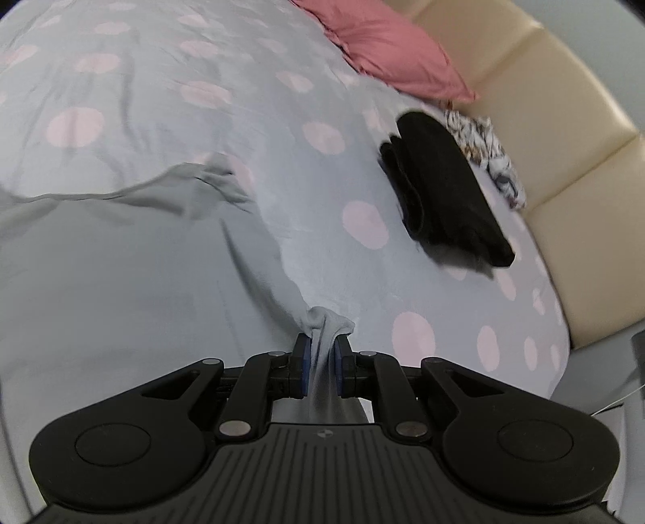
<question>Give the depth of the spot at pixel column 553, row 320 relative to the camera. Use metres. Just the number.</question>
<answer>0.617</answer>
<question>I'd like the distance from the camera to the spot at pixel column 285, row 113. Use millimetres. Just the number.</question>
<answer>372</answer>
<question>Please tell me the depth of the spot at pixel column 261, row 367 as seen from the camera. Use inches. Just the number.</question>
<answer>3.7</answer>
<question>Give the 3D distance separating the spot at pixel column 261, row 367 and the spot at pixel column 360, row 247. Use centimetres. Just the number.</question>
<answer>24.8</answer>
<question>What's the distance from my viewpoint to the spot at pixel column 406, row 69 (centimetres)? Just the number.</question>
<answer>65.7</answer>
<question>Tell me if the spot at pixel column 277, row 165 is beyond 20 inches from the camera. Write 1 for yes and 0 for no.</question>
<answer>0</answer>
